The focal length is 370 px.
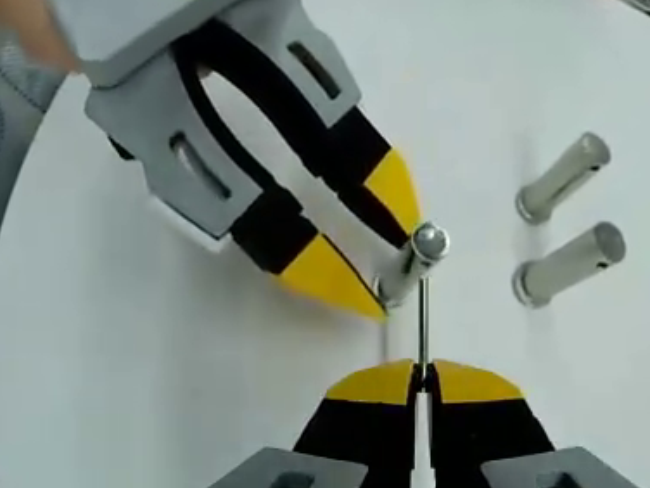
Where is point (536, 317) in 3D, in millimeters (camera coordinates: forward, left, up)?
(167, -109, -42)

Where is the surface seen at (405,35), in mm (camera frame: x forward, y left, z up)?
(242, -56, 159)

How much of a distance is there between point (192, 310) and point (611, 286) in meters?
0.235

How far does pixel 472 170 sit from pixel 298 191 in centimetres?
10.2

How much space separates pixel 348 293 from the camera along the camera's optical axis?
0.419 feet

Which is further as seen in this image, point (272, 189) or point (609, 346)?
point (609, 346)

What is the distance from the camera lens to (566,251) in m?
0.135

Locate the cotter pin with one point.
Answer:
(420, 315)

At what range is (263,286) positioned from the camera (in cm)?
17.0

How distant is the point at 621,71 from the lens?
260 millimetres

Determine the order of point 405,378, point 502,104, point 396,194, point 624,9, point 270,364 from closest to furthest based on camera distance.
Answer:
point 405,378 → point 396,194 → point 270,364 → point 502,104 → point 624,9

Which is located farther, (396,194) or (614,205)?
(614,205)

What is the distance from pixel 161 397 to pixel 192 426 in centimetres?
1.9

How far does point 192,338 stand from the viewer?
159 mm

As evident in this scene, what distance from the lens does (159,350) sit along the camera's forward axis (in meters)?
0.156

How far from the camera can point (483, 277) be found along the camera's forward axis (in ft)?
0.575

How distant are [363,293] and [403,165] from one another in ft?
0.166

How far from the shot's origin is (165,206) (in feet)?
0.345
